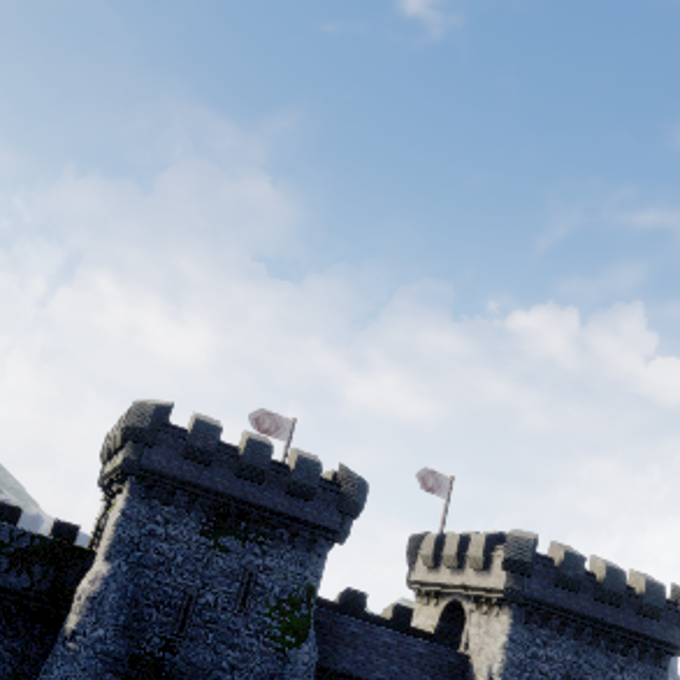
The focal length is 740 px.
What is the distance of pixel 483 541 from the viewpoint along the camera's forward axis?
40204 millimetres

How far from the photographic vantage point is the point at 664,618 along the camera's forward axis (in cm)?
4069

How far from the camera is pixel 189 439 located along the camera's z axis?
3225 centimetres

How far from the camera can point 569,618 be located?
3847 centimetres

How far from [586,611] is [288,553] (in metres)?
15.9

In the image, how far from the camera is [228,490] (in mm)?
32960

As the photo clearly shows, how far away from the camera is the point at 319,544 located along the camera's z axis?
34.5m

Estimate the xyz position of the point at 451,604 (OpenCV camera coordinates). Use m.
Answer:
(6.01, 15.01, 42.85)

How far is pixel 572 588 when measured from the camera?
3849cm

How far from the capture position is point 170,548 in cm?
3176

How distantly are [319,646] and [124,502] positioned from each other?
12.3 m

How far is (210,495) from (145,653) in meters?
6.99

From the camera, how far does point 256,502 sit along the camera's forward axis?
33279 mm

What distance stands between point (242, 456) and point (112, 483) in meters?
8.85

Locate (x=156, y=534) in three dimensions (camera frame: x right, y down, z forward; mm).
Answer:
(-8143, 8537, 31662)

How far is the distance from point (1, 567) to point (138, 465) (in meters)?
7.53

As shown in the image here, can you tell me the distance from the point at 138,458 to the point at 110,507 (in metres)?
7.16

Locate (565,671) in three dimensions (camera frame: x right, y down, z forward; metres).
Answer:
(10.85, 16.45, 38.05)
